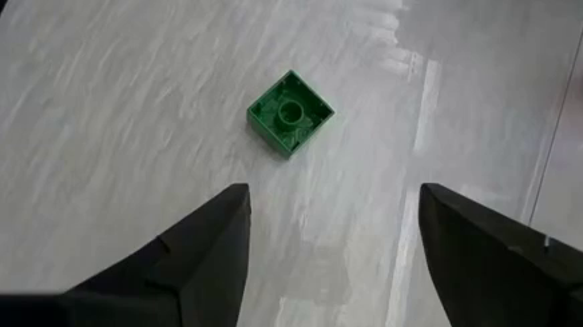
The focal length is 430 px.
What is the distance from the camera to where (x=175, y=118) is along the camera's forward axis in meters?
0.230

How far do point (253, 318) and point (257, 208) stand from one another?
0.054 meters

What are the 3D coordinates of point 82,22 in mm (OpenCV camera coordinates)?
(-115, -78, 231)

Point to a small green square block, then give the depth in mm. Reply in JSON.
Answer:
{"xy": [290, 112], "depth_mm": 223}

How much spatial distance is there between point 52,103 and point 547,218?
27.8 centimetres

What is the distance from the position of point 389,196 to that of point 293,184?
0.053 meters

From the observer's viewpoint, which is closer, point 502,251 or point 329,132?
point 502,251

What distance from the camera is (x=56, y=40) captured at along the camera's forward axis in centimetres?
22.8

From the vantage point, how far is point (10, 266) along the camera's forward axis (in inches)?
8.25

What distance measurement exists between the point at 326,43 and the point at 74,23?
0.141 m

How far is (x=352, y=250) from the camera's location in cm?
23.1

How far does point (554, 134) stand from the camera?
0.834ft

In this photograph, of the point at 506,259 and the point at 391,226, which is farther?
the point at 391,226

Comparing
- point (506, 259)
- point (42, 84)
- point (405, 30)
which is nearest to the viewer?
point (506, 259)

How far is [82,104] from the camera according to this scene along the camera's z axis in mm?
225

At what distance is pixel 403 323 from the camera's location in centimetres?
22.8

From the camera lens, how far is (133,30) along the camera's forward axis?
234 millimetres

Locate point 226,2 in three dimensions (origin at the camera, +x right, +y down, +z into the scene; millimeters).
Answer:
(-37, -93, 243)
